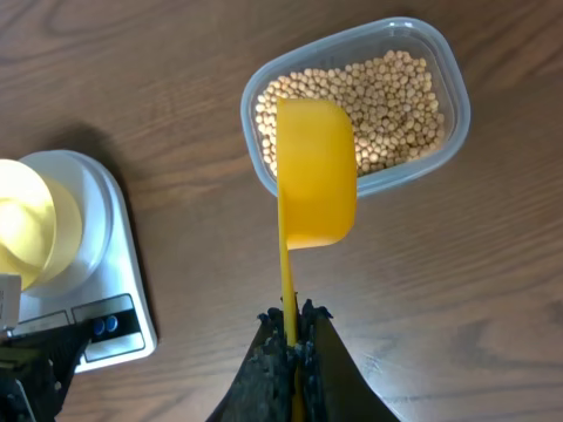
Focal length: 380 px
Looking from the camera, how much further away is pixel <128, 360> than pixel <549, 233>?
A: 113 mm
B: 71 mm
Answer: B
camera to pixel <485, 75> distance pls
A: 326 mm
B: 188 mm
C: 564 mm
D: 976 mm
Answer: A
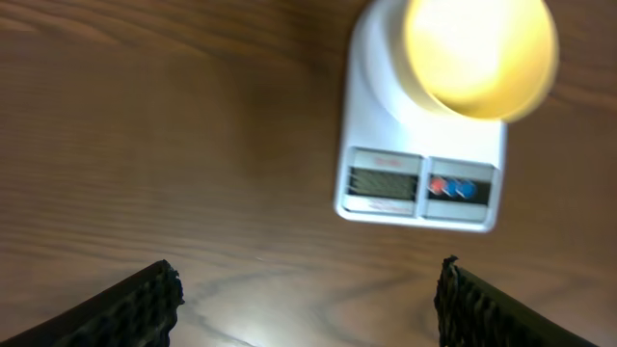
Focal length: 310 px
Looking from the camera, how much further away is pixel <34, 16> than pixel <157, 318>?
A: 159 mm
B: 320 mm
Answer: A
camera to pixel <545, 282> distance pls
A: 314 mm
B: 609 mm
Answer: A
